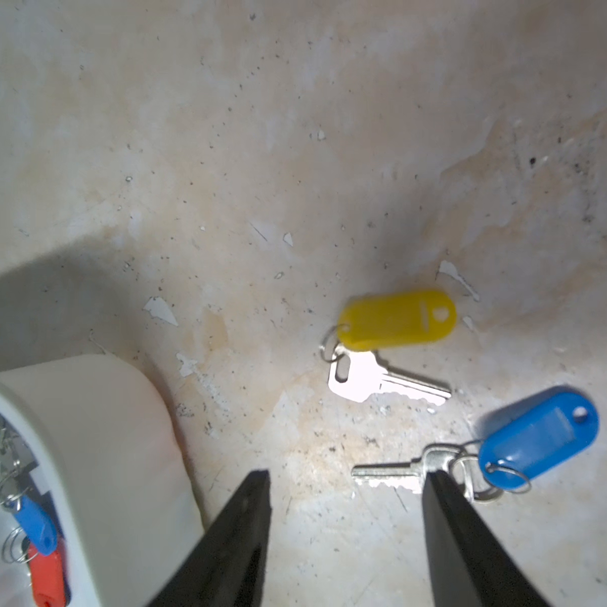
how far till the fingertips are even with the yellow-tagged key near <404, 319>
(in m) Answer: About 0.059 metres along the axis.
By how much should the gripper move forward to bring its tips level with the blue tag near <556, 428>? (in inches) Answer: That'd be 1.4 inches.
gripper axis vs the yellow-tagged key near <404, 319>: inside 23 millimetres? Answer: no
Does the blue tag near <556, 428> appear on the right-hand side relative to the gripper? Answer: yes
